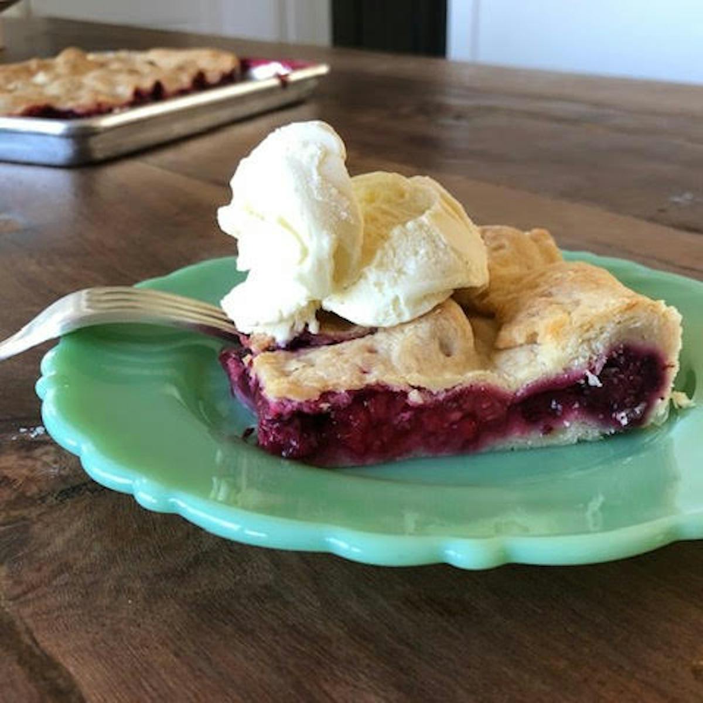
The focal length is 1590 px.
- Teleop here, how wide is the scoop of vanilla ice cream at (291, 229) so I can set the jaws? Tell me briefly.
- Maybe 40 mm.
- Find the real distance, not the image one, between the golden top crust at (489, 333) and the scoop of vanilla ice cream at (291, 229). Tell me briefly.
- ~66 mm
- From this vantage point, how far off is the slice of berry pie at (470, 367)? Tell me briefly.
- About 434 mm from the camera.
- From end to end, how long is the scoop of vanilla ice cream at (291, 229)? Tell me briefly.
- around 60 mm
